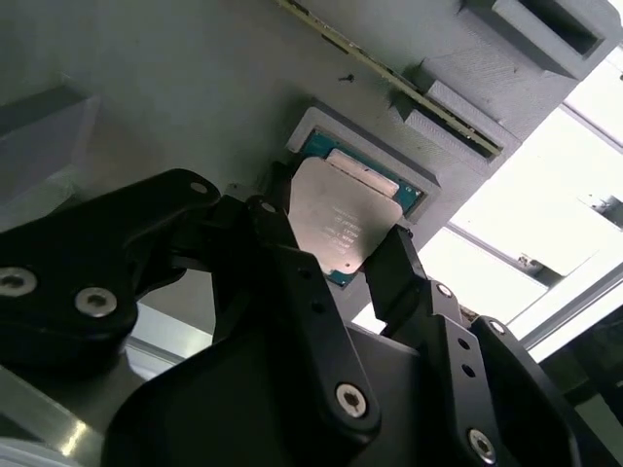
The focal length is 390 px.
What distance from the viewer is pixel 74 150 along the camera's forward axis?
0.491 feet

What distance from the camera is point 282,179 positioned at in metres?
0.138

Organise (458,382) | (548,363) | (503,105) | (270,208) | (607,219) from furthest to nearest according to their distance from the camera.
(548,363) → (607,219) → (503,105) → (270,208) → (458,382)

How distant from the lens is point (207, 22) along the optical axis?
0.417 ft

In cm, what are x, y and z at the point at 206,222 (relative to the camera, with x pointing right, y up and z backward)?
(-2.8, 0.2, -10.7)

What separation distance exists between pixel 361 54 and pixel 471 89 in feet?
0.157

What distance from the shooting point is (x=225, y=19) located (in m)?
0.126

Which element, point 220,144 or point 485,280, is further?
point 485,280

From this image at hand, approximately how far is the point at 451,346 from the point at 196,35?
124 millimetres

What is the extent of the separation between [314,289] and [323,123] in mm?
67

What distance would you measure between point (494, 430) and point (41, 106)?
155 millimetres

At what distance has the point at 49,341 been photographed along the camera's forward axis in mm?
56

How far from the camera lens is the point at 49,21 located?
0.129 meters

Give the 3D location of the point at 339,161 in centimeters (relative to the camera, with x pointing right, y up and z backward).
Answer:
(1.0, 2.4, -13.7)

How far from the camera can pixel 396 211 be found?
0.146 meters

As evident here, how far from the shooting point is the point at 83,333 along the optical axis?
58mm

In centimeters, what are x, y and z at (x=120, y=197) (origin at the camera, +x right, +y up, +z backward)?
(-4.4, 0.8, -8.9)

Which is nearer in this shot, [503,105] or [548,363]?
[503,105]

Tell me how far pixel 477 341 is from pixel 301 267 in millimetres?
52

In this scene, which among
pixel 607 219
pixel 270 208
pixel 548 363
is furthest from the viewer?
pixel 548 363

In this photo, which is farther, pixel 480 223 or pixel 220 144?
pixel 480 223

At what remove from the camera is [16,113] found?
0.116 metres

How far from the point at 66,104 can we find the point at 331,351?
0.126 meters
